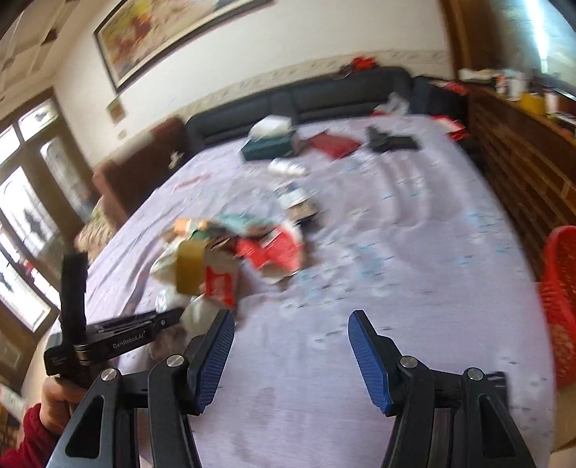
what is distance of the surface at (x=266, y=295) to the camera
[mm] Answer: 274 mm
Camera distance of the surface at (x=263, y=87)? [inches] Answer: 64.3 in
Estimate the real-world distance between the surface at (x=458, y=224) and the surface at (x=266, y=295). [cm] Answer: 26.7 cm
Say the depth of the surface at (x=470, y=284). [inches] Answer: 7.7 in
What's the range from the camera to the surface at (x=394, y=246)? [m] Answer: 0.271 m
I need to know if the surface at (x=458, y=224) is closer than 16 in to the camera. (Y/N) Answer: Y
